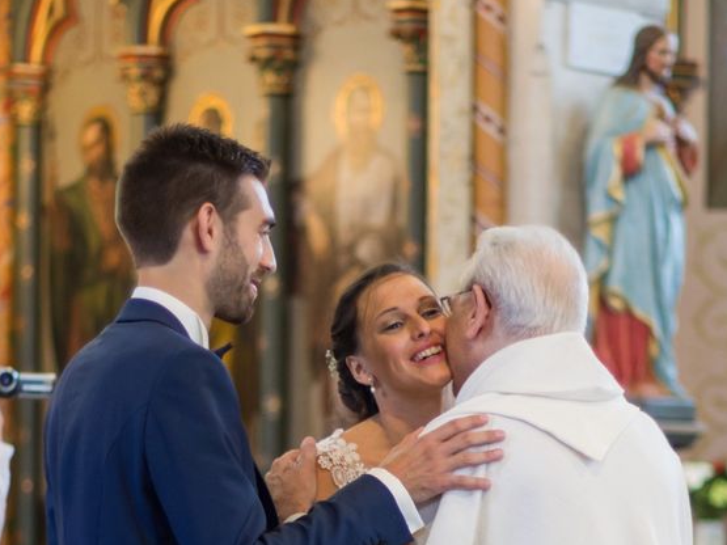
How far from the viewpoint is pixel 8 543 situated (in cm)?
1028

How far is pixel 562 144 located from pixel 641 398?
124 cm

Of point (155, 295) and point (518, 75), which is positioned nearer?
point (155, 295)

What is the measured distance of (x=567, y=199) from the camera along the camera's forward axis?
8374mm

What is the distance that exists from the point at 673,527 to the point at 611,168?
16.9ft

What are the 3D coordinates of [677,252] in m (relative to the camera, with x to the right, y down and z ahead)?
(1.46, -0.09, 8.35)

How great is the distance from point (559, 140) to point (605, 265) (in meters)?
0.65

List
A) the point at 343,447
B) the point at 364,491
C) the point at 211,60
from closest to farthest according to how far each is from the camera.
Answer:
1. the point at 364,491
2. the point at 343,447
3. the point at 211,60

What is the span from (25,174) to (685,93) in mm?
3811

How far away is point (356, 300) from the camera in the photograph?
13.0 feet

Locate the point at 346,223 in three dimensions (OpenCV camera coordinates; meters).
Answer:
(-0.09, -0.26, 9.38)

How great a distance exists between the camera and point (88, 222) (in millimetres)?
10425

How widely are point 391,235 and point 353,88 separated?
82cm

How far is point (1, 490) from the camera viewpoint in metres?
4.49

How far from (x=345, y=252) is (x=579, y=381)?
20.7ft

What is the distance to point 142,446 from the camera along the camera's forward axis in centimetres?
289

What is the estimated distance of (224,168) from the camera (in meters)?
3.08

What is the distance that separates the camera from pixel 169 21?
33.2ft

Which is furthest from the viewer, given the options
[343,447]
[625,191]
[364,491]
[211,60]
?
[211,60]

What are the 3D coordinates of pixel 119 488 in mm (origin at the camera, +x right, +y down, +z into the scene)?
(-393, 348, 2907)

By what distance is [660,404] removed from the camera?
8.26 m

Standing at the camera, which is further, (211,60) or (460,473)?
(211,60)

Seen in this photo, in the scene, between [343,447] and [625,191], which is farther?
[625,191]
